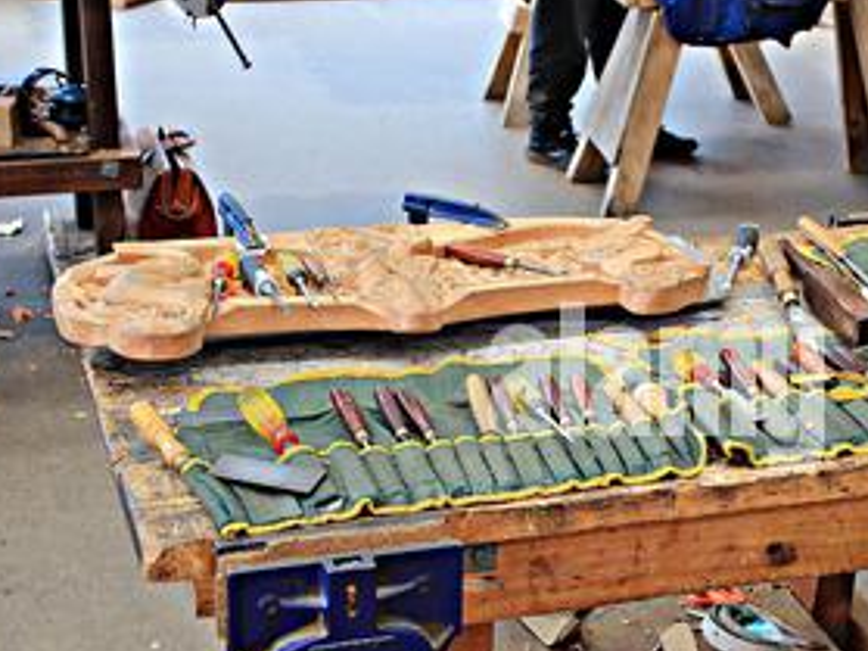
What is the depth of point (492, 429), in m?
2.143
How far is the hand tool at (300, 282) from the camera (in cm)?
242.3
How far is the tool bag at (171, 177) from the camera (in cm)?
485.5
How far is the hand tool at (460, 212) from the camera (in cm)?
278.1
